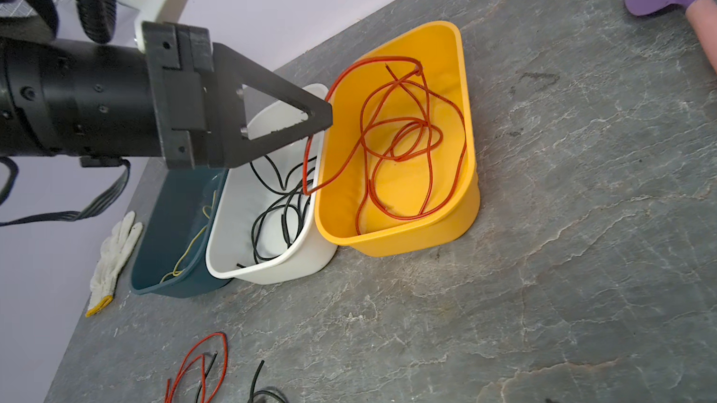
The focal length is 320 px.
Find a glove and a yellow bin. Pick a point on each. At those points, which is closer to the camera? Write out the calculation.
Glove: at (119, 244), depth ≈ 65.4 cm
Yellow bin: at (390, 236), depth ≈ 26.7 cm
Comparison: 26.7 < 65.4
Answer: yellow bin
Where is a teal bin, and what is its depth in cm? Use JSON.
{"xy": [179, 219], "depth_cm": 52.1}
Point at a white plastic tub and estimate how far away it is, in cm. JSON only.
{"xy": [245, 199], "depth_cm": 43.8}
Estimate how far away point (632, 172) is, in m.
0.260
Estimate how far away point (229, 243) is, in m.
0.404
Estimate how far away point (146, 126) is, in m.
0.174
